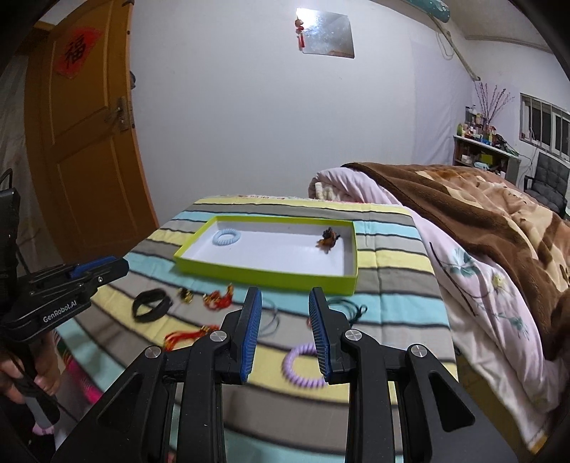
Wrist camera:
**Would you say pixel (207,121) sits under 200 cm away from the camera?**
yep

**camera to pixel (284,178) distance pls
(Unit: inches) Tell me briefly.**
The camera is separated from pixel (284,178) by 58.1 in.

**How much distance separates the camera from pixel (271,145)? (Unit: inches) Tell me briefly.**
Pixel (271,145) lies at roughly 52.7 in from the camera.

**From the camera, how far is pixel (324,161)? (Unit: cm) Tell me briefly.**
Measured from the camera, pixel (324,161) is 147.3 cm away.

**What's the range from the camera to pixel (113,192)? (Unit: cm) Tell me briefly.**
Pixel (113,192) has a depth from the camera of 92.0 cm.

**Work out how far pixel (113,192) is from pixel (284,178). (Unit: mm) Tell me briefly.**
The Euclidean distance from pixel (113,192) to pixel (284,178) measures 1104 mm.

